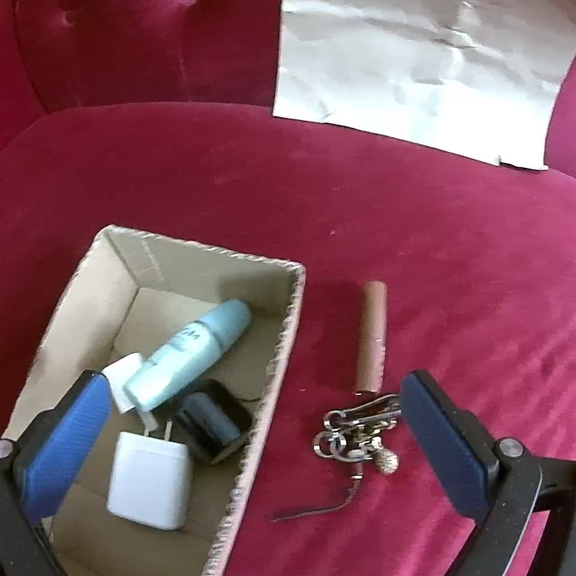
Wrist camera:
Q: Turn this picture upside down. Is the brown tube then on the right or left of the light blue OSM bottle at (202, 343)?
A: Left
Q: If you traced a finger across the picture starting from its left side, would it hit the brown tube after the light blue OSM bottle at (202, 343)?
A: Yes
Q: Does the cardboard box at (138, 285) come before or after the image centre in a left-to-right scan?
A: Before
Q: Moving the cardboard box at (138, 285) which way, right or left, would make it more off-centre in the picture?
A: Left
